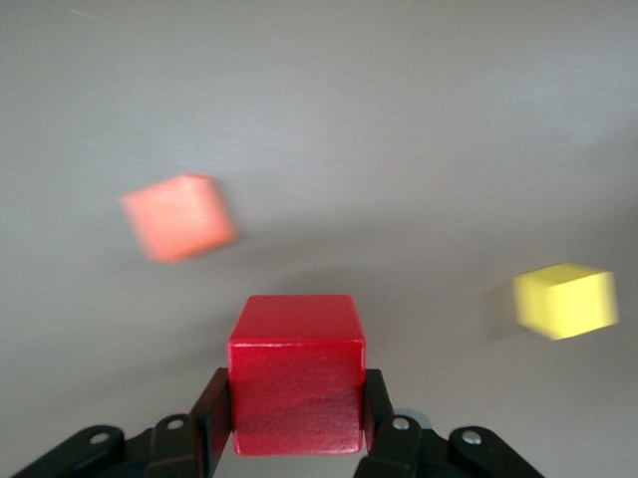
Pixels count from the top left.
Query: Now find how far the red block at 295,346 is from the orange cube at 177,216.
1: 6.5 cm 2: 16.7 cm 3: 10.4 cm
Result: 2
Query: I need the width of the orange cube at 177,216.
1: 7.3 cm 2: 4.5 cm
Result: 1
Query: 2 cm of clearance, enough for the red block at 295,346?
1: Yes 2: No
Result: 2
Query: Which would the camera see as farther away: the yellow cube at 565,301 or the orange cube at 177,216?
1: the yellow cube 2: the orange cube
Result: 1
